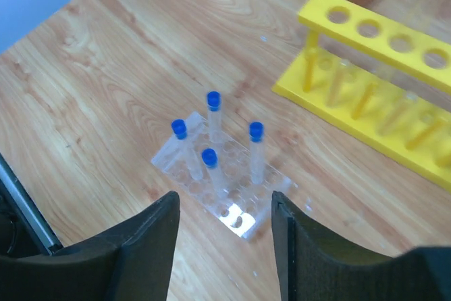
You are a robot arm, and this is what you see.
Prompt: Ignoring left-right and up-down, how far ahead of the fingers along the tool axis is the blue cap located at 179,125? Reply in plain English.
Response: The gripper's remaining advance to be level with the blue cap located at 179,125 is 11.4 cm.

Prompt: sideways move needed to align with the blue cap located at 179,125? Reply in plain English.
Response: For the fingers to line up with the blue cap located at 179,125, the hand should shift 4.7 cm left.

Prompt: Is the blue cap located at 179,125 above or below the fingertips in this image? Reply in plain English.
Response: The blue cap located at 179,125 appears above the fingertips in the image.

